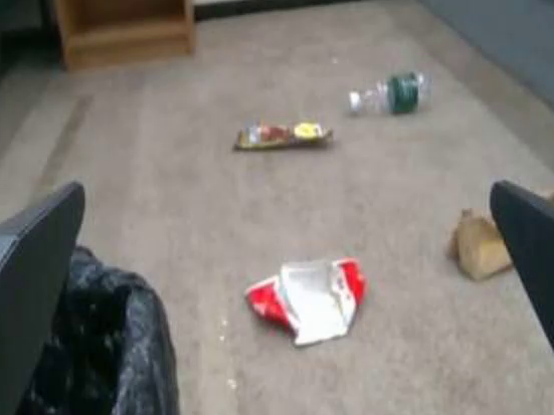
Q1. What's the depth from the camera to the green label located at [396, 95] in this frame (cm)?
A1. About 110.5 cm.

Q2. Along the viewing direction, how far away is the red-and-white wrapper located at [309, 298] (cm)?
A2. It's about 65.9 cm away.

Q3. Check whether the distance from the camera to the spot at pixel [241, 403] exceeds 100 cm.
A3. No

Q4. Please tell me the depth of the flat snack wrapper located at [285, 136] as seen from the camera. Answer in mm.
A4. The camera is 1037 mm from the flat snack wrapper located at [285, 136].

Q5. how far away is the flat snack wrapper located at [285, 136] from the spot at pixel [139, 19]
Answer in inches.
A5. 31.2 in or so.

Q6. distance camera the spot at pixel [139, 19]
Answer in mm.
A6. Its depth is about 1574 mm.

